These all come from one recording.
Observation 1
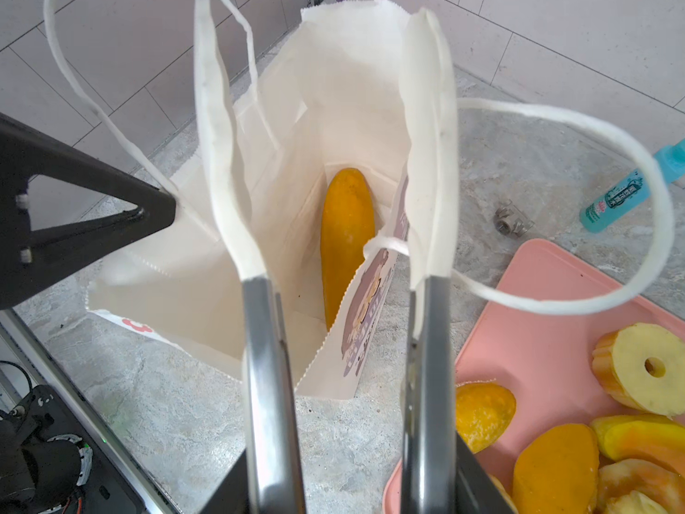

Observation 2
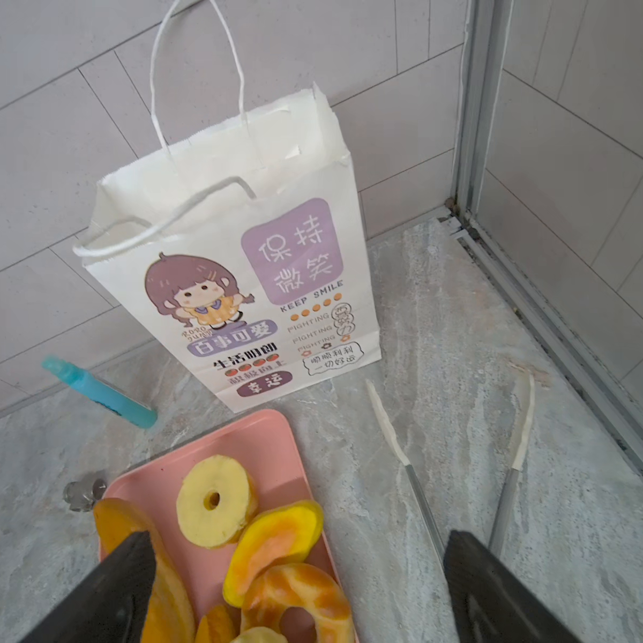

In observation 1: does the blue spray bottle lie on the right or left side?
right
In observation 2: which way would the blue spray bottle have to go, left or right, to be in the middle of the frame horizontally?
right
